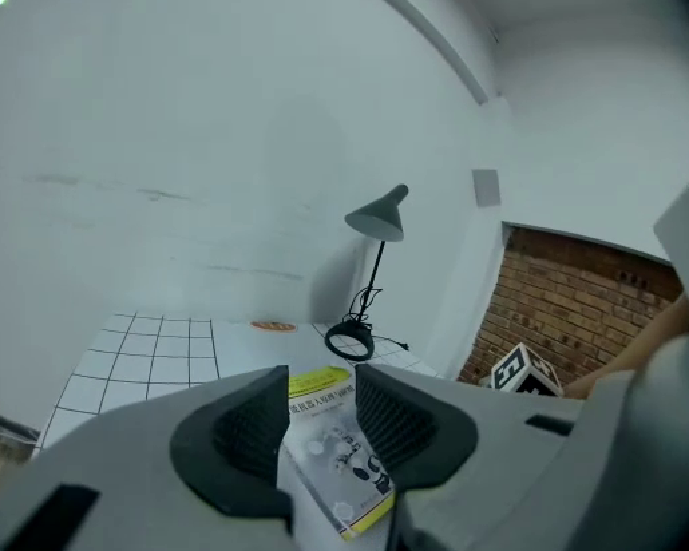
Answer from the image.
(1) Which is closest to the camera between the point at (x=151, y=159) and the point at (x=375, y=298)?
Solution: the point at (x=151, y=159)
(2) Quick one: depth of the point at (x=277, y=119)?
Solution: roughly 42.2 cm
(3) Is the point at (x=384, y=403) nearer to the camera than the point at (x=290, y=264), or the other way round?
Solution: the point at (x=384, y=403)
(4) Are the camera and the point at (x=153, y=329) separated by more than 70 cm?
Solution: no
(5) How far would I have to move to get from the point at (x=277, y=119) to the point at (x=153, y=329) in a straight line?
Solution: roughly 59.5 cm
(6) How far off is the point at (x=493, y=262) from whoever took this picture?
Solution: roughly 109.0 cm
